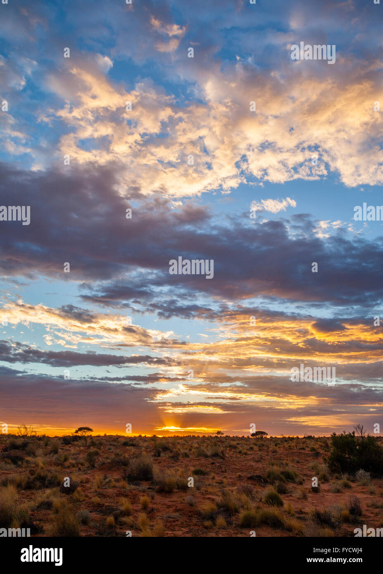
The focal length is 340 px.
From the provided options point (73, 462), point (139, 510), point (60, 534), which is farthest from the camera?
point (73, 462)

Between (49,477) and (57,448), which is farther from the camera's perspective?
(57,448)

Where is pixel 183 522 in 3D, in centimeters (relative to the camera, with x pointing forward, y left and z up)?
(1216, 29, -833)

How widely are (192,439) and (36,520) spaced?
39241mm

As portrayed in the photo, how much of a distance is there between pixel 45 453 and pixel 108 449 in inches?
229

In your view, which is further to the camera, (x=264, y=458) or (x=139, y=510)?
(x=264, y=458)

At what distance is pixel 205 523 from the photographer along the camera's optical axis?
38.9ft

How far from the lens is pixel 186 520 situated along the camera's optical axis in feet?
40.9

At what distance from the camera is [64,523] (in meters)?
10.4

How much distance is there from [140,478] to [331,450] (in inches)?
603

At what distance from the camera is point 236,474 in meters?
20.6

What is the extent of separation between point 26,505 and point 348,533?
11167mm

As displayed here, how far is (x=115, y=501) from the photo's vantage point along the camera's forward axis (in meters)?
14.3

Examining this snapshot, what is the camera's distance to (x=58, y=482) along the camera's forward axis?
1734 cm

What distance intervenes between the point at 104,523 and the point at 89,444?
87.3ft

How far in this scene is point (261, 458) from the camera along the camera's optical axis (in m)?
27.9

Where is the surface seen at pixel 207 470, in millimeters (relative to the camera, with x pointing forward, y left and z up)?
(22047, -1006, -11764)

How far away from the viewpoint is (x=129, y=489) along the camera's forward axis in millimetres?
16516

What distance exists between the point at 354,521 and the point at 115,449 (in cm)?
2513

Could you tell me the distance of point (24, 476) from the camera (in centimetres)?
1830

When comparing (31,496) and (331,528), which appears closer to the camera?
(331,528)

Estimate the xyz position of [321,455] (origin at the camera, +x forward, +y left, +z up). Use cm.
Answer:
(2917, -1100, -1427)

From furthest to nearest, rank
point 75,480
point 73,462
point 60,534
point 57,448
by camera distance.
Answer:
point 57,448 > point 73,462 > point 75,480 > point 60,534
